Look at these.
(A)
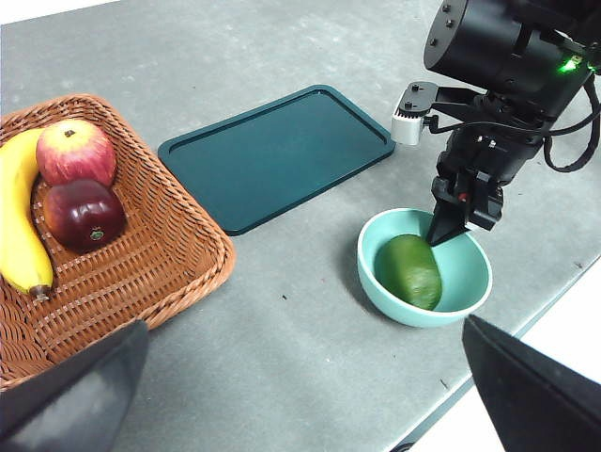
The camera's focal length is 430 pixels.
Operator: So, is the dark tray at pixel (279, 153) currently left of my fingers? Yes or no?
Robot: yes
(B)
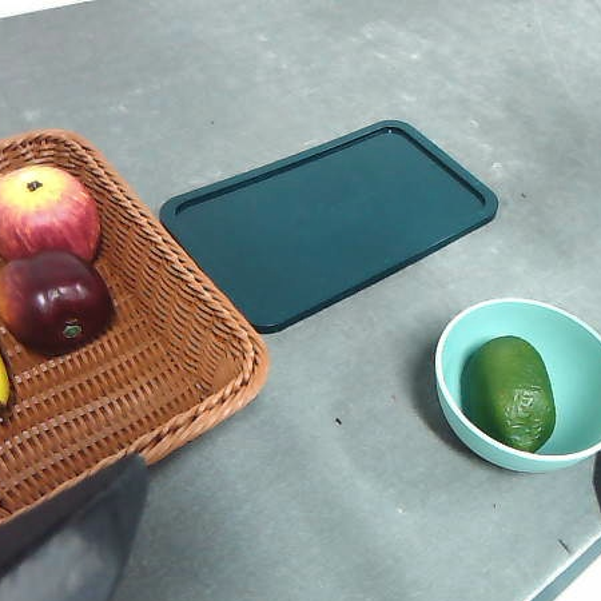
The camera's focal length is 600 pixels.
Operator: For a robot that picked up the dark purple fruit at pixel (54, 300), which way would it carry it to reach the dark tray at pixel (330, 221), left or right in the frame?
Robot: right
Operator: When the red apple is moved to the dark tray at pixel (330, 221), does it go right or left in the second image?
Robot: right
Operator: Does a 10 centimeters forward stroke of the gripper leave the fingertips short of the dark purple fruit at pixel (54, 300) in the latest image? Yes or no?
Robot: yes
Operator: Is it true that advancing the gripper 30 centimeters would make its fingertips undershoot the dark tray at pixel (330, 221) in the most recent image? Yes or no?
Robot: yes
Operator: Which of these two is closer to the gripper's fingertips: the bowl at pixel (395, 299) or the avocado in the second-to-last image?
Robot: bowl
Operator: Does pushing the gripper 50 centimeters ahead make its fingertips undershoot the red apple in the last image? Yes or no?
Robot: no
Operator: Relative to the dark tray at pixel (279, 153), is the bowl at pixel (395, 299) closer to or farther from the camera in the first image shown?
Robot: closer
